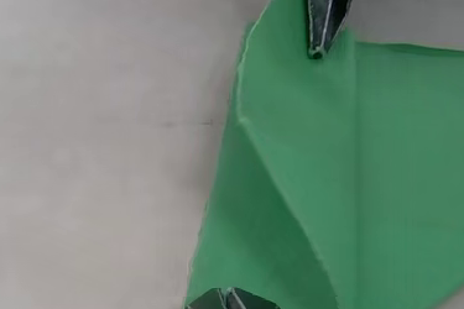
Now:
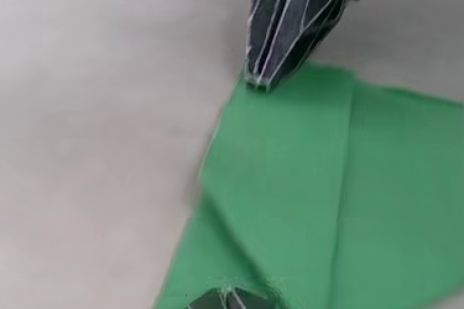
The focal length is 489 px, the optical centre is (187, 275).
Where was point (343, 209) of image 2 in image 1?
[361, 204]
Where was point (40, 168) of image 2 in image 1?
[35, 195]
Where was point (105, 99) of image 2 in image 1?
[92, 104]
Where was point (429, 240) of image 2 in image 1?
[454, 226]
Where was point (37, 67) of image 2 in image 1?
[13, 74]
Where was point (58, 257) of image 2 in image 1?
[72, 296]
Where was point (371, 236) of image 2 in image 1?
[395, 232]
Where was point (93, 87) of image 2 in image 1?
[76, 91]
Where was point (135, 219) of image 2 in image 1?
[145, 241]
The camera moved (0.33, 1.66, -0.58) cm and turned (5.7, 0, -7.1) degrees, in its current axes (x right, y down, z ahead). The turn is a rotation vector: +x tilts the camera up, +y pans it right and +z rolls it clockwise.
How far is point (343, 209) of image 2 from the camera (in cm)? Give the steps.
Same point in image 1: (361, 204)
Lens distortion: small
Corrected for the turn = (361, 204) rotated by (-5.7, 0, 7.1) degrees = (364, 275)
Parallax in y = 275 − 209 = 66 px
Pixels from centre = 275 − 275 = 0 px
Depth = (focal length × move down − pixels from centre × move ahead) / parallax = (489 × 1.66 − 0 × (-0.58)) / 66 = (811.74 − 0) / 66 = 811.74 / 66 = 12.3 cm
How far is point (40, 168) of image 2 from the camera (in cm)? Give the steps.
Same point in image 1: (35, 195)
Lens distortion: small
Corrected for the turn = (35, 195) rotated by (-5.7, 0, 7.1) degrees = (45, 226)
Parallax in y = 226 − 168 = 58 px
Pixels from centre = 226 − 275 = -49 px
Depth = (focal length × move down − pixels from centre × move ahead) / parallax = (489 × 1.66 − (-49) × (-0.58)) / 58 = (811.74 − 28.42) / 58 = 783.32 / 58 = 13.5 cm
